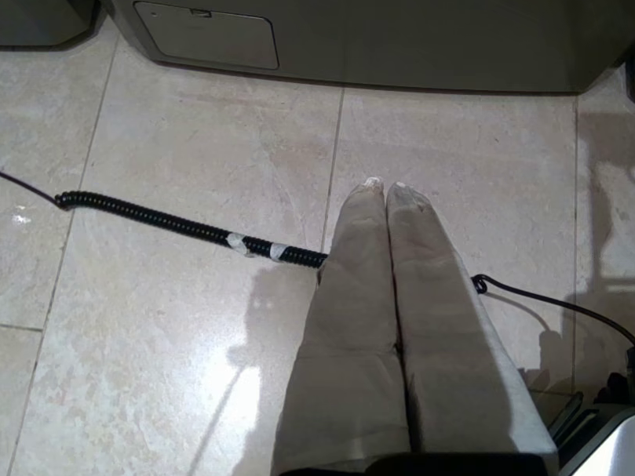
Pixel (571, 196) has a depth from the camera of 26.6 in.
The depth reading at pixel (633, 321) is 25.1 in.
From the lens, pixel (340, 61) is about 25.4 in away.
